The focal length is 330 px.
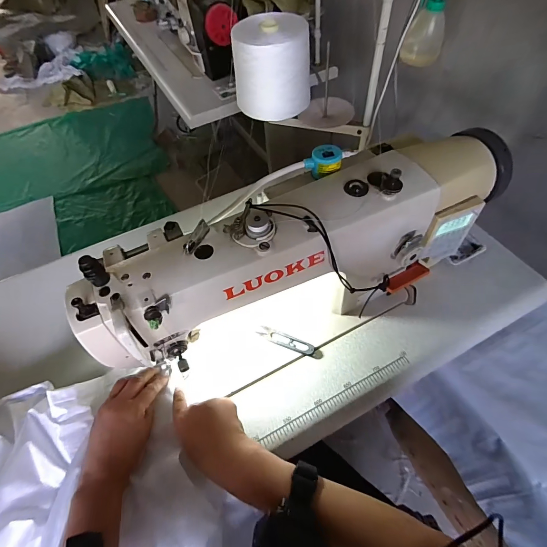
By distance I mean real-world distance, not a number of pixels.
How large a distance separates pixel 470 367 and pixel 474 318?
0.700 ft

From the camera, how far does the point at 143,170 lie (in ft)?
6.723

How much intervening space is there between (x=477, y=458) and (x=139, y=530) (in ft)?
2.188

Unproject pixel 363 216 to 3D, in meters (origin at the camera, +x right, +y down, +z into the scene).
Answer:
(0.106, -0.068, 0.384)

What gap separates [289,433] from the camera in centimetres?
45.1

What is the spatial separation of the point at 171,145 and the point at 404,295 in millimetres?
2036

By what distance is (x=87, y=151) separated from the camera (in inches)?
88.36

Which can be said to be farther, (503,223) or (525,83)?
(503,223)

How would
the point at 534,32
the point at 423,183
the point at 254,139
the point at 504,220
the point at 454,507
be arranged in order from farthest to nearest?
1. the point at 254,139
2. the point at 504,220
3. the point at 454,507
4. the point at 534,32
5. the point at 423,183

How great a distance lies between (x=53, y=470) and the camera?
400mm

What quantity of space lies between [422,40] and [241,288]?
56.1 centimetres

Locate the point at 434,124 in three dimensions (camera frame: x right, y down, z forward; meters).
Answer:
(0.467, -0.432, 0.942)

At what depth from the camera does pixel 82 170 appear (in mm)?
2102

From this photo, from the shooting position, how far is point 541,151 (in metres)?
0.834

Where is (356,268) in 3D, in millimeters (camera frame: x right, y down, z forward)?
(113, -6, 444)

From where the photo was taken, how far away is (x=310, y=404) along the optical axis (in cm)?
47.0

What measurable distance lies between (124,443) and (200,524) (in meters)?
0.133

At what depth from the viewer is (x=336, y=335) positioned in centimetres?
53.4

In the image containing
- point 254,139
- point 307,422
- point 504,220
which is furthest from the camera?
point 254,139

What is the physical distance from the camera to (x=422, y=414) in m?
0.785

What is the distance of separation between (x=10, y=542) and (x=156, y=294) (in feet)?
1.069

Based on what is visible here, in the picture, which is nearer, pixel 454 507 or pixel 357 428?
pixel 454 507
